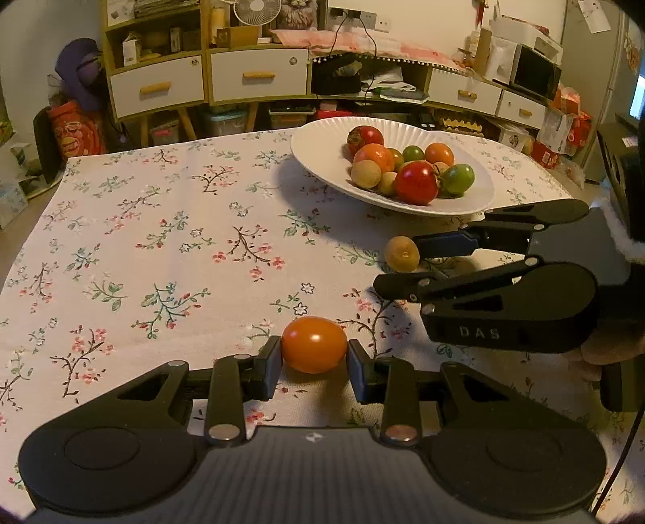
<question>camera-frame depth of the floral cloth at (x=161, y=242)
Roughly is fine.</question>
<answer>about 23 centimeters</answer>
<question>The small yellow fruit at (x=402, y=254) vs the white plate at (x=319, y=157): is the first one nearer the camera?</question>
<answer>yes</answer>
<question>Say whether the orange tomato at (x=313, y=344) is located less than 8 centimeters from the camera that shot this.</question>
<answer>no</answer>
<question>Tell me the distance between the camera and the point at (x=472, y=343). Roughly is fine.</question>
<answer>about 12 centimeters</answer>
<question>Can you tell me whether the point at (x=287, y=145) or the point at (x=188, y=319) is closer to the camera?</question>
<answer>the point at (x=188, y=319)</answer>
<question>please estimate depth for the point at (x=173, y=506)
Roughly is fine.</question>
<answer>about 4 centimeters</answer>
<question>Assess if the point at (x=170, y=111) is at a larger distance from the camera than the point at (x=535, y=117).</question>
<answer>no</answer>
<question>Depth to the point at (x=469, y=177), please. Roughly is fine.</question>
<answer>about 24 centimeters</answer>
